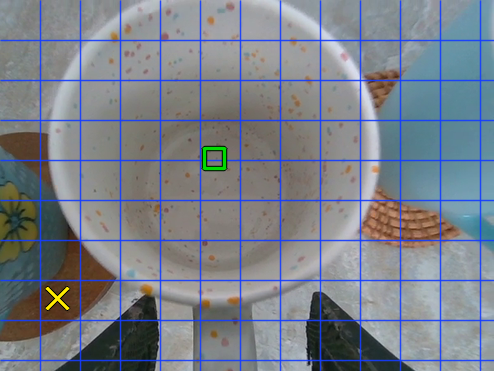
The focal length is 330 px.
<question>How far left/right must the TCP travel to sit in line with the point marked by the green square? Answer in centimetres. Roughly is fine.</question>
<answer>left 1 cm</answer>
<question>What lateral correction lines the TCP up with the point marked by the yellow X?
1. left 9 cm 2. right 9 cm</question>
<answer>1</answer>
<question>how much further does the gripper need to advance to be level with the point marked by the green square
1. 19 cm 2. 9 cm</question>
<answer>2</answer>
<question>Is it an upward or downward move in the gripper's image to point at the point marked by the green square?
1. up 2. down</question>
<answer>1</answer>
